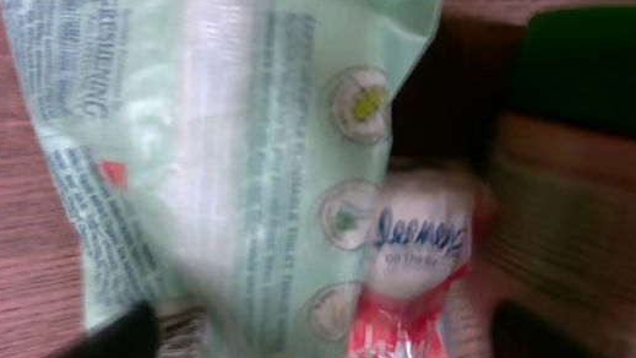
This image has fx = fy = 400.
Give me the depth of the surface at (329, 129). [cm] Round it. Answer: 8 cm
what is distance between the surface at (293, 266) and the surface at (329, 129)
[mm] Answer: 29 mm
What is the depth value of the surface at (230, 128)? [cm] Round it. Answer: 7 cm
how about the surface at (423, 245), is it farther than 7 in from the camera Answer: Nope
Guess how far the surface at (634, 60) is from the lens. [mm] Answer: 78 mm
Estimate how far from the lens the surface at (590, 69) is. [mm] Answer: 84 mm
